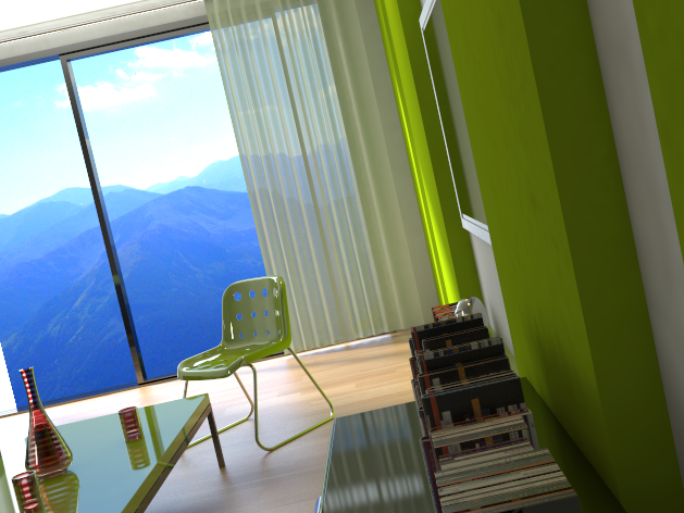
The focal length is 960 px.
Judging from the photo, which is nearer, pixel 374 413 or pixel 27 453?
pixel 374 413

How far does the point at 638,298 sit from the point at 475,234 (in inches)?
88.5

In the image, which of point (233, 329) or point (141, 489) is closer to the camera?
point (141, 489)

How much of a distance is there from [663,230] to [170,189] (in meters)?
12.1

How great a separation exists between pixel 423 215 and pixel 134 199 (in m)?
7.50

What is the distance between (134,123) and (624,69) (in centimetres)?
1216

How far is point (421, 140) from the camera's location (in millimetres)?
4758

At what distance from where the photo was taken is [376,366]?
588 centimetres

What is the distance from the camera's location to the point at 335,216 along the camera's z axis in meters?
6.77

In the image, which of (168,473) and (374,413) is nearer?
(374,413)

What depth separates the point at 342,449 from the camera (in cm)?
219

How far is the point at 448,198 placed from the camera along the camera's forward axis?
4.38m

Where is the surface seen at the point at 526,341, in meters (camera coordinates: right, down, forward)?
(0.44, 0.20, 2.29)

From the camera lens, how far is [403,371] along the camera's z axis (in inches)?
220

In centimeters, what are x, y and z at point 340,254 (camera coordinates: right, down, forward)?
(-1, -1, 682)

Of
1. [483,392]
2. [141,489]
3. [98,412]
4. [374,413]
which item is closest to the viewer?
[483,392]

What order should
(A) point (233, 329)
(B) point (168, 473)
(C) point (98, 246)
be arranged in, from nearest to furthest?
(B) point (168, 473) < (A) point (233, 329) < (C) point (98, 246)

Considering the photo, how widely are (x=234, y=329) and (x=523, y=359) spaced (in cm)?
284

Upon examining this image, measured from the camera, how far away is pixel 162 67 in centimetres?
1297

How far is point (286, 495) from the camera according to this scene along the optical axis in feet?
12.6

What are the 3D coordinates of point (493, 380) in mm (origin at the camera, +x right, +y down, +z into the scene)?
(244, 201, 1549)

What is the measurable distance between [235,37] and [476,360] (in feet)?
17.2

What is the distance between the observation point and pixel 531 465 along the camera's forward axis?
1.22m
